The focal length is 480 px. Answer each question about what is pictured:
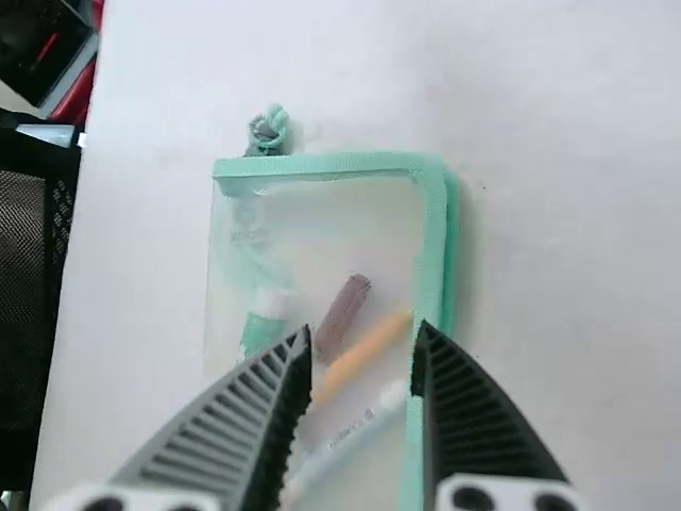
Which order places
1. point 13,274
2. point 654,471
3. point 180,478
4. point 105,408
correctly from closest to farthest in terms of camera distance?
point 180,478 → point 654,471 → point 105,408 → point 13,274

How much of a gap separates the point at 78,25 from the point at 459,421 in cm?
133.6

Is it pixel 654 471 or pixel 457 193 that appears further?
pixel 457 193

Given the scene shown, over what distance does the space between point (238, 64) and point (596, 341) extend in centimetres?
27.5

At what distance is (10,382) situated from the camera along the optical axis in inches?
20.87

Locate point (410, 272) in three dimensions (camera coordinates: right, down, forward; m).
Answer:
(0.033, 0.007, 0.234)

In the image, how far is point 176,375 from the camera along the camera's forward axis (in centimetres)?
32.5

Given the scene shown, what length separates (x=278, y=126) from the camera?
0.29m

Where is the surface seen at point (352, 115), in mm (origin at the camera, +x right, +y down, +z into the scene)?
(6, -79, 267)

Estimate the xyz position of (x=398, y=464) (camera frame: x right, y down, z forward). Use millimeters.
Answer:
(27, 97, 226)

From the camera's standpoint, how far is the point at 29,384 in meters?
0.55

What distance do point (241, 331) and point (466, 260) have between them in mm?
148

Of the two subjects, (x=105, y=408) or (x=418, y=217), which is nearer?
(x=418, y=217)

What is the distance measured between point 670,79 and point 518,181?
0.07m

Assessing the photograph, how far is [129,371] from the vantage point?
1.167ft

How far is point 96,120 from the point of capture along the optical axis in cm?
42.9

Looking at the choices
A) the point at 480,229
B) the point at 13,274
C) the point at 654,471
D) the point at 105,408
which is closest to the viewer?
the point at 654,471

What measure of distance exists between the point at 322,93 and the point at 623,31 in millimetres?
153

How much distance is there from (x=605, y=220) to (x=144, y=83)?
357 mm

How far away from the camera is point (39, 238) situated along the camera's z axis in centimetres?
55.6

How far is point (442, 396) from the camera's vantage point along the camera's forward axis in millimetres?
100

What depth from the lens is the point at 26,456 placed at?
602 millimetres
